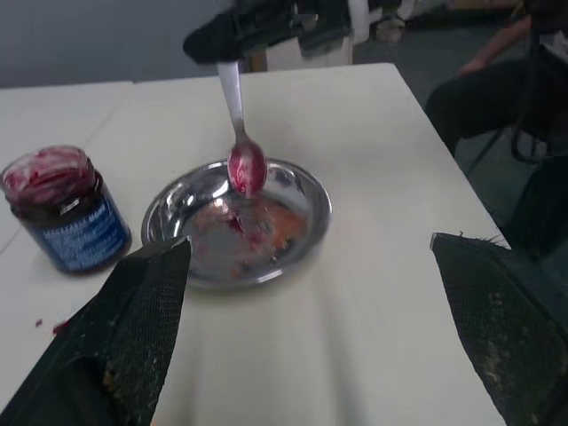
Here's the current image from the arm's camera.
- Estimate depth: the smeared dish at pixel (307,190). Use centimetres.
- 28.1 cm
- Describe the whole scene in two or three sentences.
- A shiny round metal dish with red and orange smears sits on a white table, and a dark gripper holds a red-stained spoon above it. To the left is an open dark jar with a blue label and red residue around its top. The dark fingers of the camera's own gripper show at the bottom left and right, and part of a person is visible in the background on the right.
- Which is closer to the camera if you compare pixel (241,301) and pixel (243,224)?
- pixel (241,301)
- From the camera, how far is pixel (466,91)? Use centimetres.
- 87.3 cm
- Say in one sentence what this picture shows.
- A spoon with red residue is held by a dark gripper over a smeared metal dish on a white table, next to an open jar with a blue label.
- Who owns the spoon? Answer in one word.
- Unknown
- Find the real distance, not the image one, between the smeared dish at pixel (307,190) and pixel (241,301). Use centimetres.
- 10.2 cm
